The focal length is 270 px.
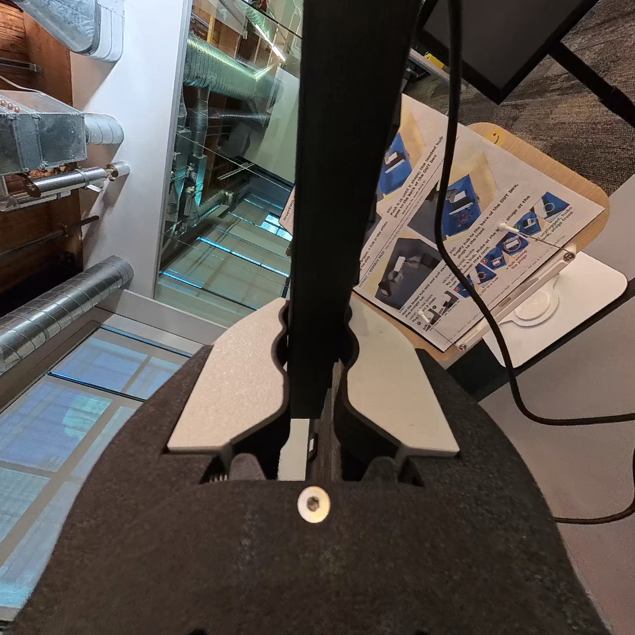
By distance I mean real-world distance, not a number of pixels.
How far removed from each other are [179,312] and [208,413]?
11.631ft

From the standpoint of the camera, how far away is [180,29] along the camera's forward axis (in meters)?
1.898

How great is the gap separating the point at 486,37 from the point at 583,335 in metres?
0.719

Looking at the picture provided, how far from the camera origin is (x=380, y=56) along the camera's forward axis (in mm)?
54

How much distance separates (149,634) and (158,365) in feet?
11.919

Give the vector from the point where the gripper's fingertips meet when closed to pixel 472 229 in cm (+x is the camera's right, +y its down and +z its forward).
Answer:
(23.2, -12.3, 25.3)

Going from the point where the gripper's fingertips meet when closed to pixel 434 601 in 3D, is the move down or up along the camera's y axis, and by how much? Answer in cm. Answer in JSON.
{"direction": "down", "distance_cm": 5.0}

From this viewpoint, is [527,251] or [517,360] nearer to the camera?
[527,251]

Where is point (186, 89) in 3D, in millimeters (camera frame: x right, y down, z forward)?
(-1607, -2794, 3264)

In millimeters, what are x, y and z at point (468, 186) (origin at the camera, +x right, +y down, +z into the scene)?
(213, -185, 377)

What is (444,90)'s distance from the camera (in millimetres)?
3411

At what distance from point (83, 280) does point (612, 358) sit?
3455 mm

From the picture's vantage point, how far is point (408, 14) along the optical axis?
51 mm

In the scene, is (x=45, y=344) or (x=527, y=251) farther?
(x=45, y=344)

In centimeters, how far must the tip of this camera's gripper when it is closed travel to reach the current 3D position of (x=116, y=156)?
320.3

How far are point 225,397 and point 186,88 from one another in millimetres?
4533

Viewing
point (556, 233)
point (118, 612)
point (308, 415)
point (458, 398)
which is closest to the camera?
point (118, 612)

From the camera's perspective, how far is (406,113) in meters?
0.382

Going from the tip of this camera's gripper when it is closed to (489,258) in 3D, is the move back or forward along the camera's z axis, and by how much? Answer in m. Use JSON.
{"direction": "forward", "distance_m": 0.261}

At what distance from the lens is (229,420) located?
0.223ft

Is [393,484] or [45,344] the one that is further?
[45,344]

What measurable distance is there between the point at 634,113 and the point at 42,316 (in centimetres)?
342.5

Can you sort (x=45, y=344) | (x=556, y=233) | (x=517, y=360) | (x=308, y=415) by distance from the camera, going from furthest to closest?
(x=45, y=344)
(x=517, y=360)
(x=556, y=233)
(x=308, y=415)

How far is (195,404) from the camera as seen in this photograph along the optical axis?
0.072 meters

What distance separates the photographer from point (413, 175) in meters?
0.398

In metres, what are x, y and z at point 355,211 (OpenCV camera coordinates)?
(0.011, -0.030, 0.075)

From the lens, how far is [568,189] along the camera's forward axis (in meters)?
0.339
